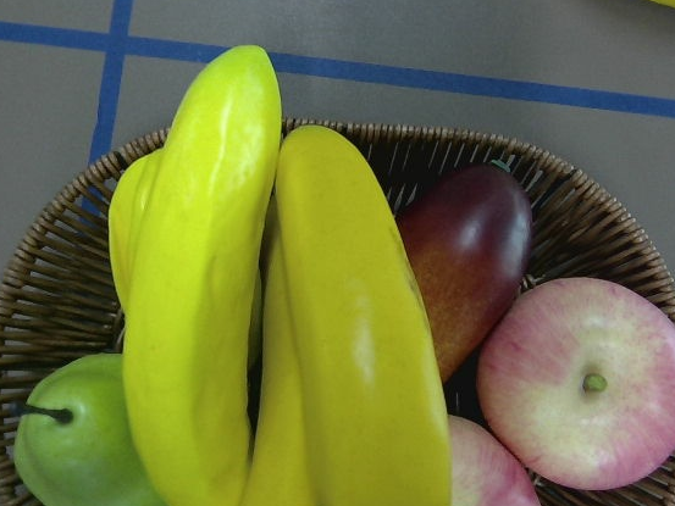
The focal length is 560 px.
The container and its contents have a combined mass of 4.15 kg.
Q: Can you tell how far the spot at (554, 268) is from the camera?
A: 28.9 centimeters.
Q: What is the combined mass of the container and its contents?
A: The combined mass of the container and its contents is 4.15 kg.
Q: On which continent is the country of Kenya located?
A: Kenya is located on the continent of Africa.
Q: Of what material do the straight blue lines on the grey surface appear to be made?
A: The blue lines appear to be made of adhesive tape.
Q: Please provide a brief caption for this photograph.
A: Assorted fruit in a basket
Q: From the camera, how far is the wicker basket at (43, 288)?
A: 25.7 centimeters.
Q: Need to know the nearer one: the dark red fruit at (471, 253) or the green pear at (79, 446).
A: The green pear.
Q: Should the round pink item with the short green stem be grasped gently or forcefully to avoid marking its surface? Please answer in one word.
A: Gently
